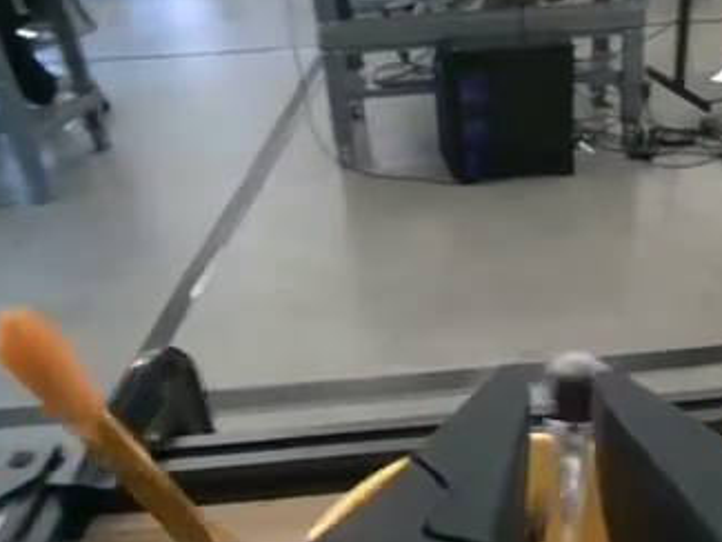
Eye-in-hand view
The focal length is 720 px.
### Which one is farther, camera-wise: the spot at pixel column 292, row 107 or the spot at pixel column 438, row 87?
(1) the spot at pixel column 292, row 107
(2) the spot at pixel column 438, row 87
(1) the spot at pixel column 292, row 107

### How much extra depth does the spot at pixel column 149, row 45 have over the spot at pixel column 605, row 438?
(1) 1.6 metres
(2) 2.7 metres
(3) 0.9 metres
(4) 4.6 metres
(4) 4.6 metres

### If I drew a straight line from the spot at pixel column 149, row 45 to the spot at pixel column 638, row 194, how long would it be?
(1) 6.9 metres
(2) 3.5 metres
(2) 3.5 metres

### Can you tell how far the spot at pixel column 505, row 347 is from the camera?
(1) 0.8 metres
(2) 1.7 metres
(2) 1.7 metres

### Estimate the distance between the camera and the spot at pixel column 638, row 194.
(1) 3.8 metres
(2) 6.3 metres
(3) 2.3 metres
(3) 2.3 metres

### From the camera, how far is the spot at pixel column 607, row 23?
(1) 2.5 metres
(2) 1.5 metres
(1) 2.5 metres

